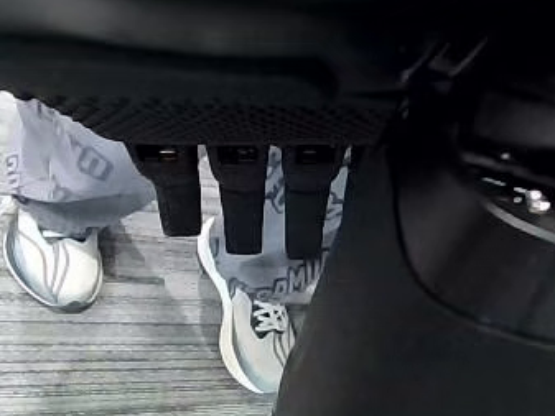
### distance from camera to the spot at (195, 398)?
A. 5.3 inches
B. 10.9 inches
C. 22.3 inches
C

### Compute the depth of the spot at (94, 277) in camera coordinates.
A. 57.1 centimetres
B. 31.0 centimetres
A

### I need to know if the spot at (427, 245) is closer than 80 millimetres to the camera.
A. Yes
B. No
A

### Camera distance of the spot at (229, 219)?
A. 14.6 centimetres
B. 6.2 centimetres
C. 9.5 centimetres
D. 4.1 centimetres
A

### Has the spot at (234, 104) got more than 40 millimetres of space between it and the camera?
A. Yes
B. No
A

